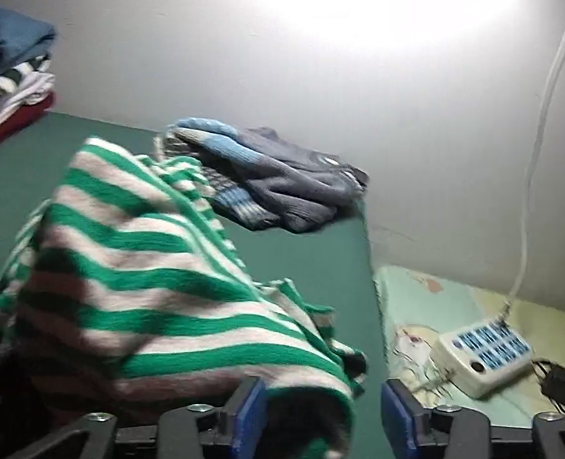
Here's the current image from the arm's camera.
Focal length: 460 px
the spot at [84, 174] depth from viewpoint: 15.9 centimeters
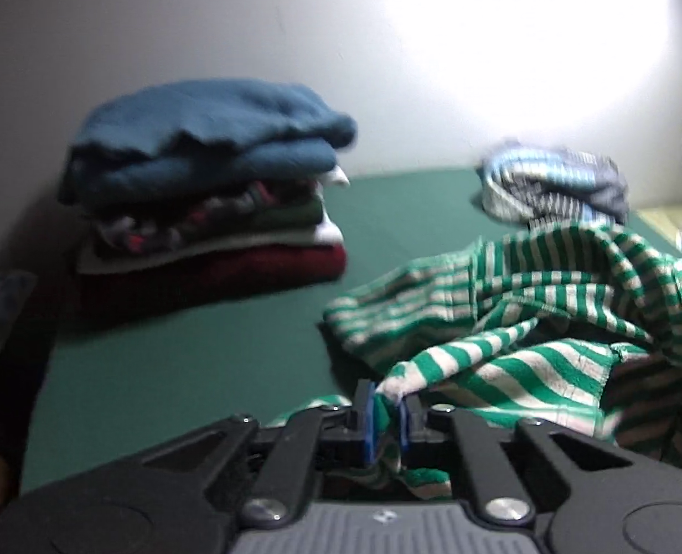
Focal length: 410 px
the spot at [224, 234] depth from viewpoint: 33.8 centimeters
